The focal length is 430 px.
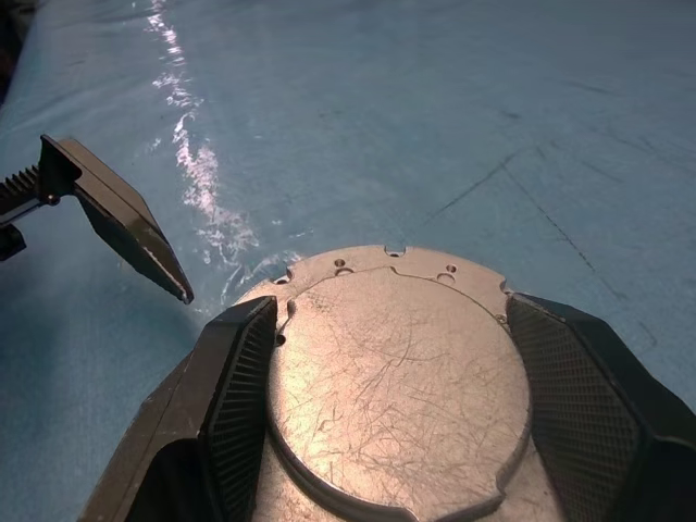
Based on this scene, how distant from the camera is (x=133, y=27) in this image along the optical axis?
0.423 meters

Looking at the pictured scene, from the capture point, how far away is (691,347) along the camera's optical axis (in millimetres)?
137

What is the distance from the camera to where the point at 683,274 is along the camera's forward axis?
0.157 m

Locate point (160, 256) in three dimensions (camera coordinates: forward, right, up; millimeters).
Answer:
(135, -57, 2)

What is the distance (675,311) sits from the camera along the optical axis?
0.147m

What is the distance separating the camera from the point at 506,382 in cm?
8.7

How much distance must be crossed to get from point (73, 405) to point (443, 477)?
12.8 centimetres

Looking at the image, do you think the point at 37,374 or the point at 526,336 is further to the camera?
the point at 37,374

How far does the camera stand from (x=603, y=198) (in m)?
0.189

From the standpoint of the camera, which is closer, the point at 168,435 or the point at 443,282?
the point at 168,435

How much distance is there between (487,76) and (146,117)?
8.91 inches

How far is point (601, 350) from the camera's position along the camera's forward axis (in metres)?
0.072

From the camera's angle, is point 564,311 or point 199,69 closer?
point 564,311

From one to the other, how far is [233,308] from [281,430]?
2.9 cm

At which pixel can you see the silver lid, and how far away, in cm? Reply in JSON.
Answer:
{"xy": [396, 381], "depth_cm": 8.8}

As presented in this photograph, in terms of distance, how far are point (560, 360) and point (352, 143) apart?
182 millimetres

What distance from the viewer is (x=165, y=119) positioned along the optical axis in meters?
0.274

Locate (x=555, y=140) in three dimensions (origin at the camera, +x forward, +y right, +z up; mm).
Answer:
(224, 112, 64)
